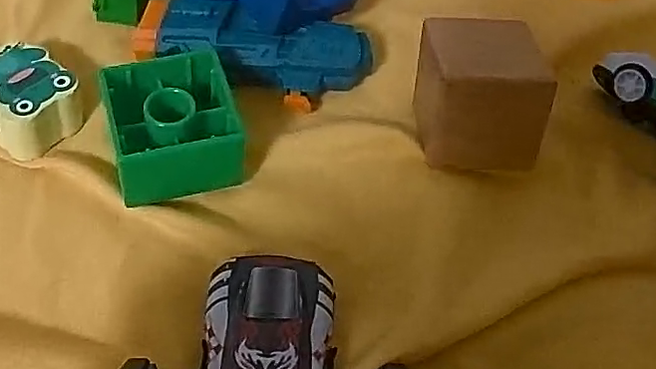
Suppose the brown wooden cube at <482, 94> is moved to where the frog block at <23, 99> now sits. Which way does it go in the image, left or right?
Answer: left
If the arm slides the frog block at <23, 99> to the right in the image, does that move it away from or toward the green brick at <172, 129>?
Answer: toward
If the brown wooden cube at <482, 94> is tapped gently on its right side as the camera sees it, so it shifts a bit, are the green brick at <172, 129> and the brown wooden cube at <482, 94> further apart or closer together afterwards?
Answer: closer together
